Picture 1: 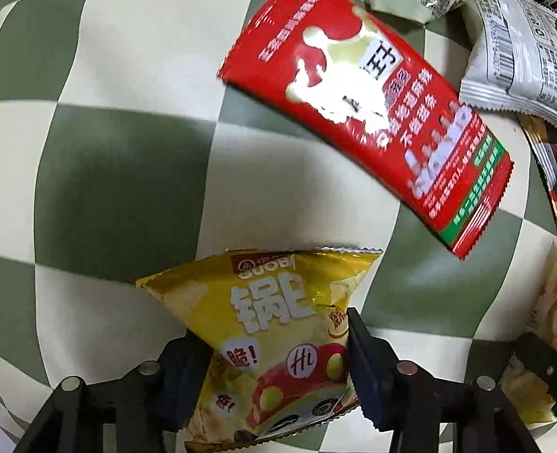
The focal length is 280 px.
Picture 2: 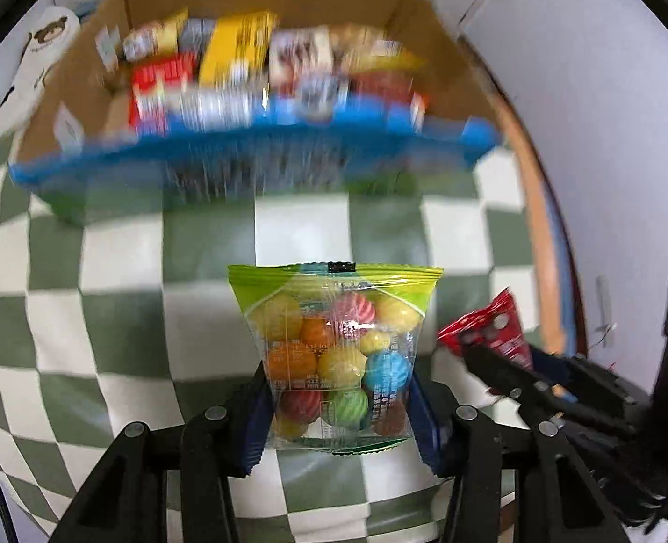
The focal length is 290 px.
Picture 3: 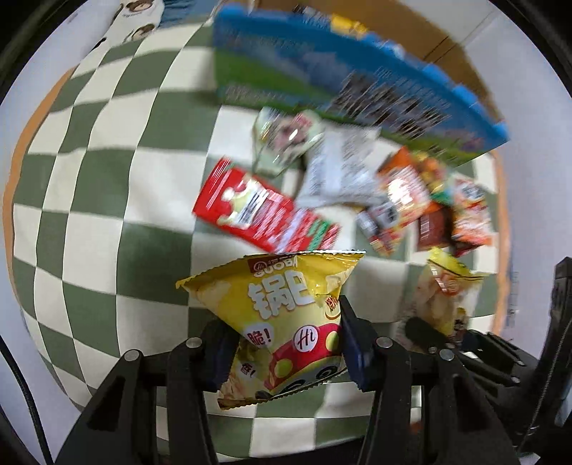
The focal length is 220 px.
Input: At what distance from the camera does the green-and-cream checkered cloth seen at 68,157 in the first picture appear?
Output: approx. 10.1 cm
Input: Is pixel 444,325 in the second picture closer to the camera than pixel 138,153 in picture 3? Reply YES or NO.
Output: NO
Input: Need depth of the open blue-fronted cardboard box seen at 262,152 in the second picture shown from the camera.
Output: approx. 16.1 cm
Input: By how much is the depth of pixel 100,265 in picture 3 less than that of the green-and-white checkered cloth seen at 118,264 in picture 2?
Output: 5.7 cm
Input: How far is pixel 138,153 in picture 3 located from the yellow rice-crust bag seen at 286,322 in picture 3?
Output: approx. 18.3 cm
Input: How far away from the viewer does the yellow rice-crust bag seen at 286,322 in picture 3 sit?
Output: approx. 8.1 cm
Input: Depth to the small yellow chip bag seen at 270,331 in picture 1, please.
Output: approx. 8.6 cm
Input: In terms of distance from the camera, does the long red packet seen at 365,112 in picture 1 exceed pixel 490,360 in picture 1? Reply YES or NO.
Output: NO
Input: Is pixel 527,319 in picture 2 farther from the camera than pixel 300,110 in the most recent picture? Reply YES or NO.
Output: YES
